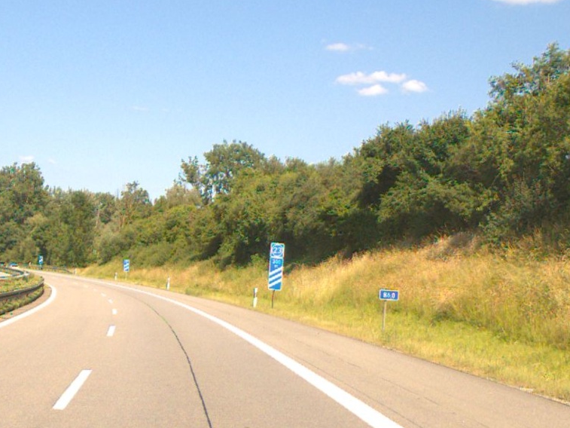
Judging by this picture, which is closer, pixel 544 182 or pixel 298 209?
pixel 544 182

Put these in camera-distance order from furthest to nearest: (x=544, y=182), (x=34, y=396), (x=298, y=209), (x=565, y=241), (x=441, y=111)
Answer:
(x=298, y=209), (x=441, y=111), (x=544, y=182), (x=565, y=241), (x=34, y=396)

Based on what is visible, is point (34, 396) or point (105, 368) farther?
point (105, 368)

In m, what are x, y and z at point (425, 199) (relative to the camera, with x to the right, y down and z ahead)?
(6.55, -0.63, 57.87)

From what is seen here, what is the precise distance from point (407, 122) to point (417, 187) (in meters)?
6.68

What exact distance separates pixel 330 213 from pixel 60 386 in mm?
54062

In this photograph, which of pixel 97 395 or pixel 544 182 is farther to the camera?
pixel 544 182

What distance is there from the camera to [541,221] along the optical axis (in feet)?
139

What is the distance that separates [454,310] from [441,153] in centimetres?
1897

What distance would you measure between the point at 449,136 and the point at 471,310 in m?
20.4

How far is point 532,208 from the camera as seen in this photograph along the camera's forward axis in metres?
42.3

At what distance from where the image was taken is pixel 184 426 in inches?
498

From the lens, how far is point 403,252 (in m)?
54.6

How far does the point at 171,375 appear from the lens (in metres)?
19.0

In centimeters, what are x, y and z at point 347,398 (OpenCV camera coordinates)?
(79, 224, 1545)

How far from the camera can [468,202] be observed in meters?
53.0

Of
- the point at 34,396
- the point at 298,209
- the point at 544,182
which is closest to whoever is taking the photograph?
the point at 34,396

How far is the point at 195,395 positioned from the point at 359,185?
61855mm

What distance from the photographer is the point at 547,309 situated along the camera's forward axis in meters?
30.9

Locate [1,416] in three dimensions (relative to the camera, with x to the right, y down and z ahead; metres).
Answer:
(-3.18, 2.16, 13.41)

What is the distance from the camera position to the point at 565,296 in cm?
3048

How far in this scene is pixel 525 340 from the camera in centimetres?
3089

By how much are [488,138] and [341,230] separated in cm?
2821
